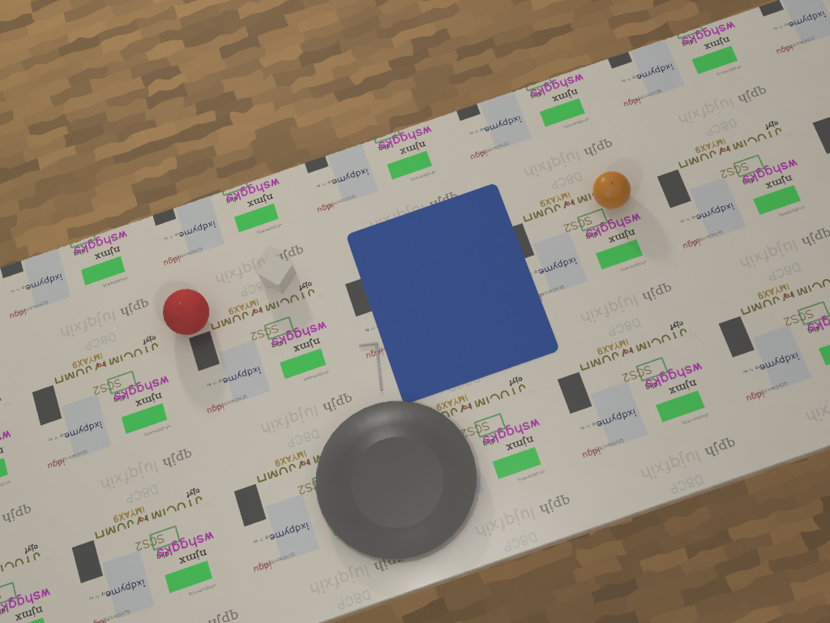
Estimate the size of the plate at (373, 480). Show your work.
Real size ~ 26.3 cm
Opposite edges: (316, 480), (476, 480)
Size in pixels = 476 - 316 = 160 px
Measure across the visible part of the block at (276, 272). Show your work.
Real size ~ 5.4 cm
Opposite edges: (263, 264), (290, 282)
Size in pixels = sqrt((290 - 263)**2 + (282 - 264)**2) = 32 px
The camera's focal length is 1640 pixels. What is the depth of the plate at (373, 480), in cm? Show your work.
Depth = focal length * real size / size in pixels = 1640 * 26.3 / 160 = 269.6 cm
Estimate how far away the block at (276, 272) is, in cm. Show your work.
Depth = focal length * real size / size in pixels = 1640 * 5.4 / 32 = 276.8 cm
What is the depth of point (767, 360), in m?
2.709
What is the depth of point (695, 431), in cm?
268.3
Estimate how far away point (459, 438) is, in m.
2.696
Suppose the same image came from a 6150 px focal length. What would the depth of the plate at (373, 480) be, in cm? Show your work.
Depth = focal length * real size / size in pixels = 6150 * 26.3 / 160 = 1010.9 cm
